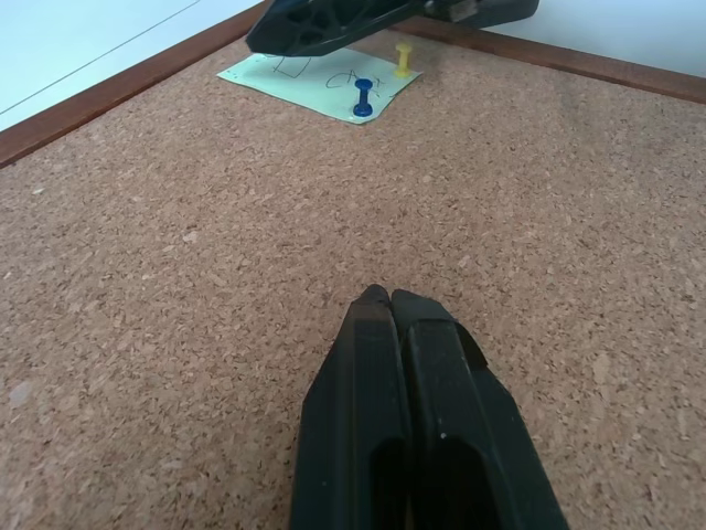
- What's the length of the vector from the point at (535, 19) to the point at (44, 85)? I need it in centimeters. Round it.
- Around 26 cm.
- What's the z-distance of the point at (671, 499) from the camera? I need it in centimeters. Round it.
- The camera is 8 cm from the point at (671, 499).
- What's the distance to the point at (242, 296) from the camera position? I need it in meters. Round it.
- I'd say 0.11 m.
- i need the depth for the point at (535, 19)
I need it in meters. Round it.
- About 0.25 m from the camera.
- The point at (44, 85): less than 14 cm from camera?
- no
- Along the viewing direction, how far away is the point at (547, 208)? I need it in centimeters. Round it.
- Close to 13 cm.
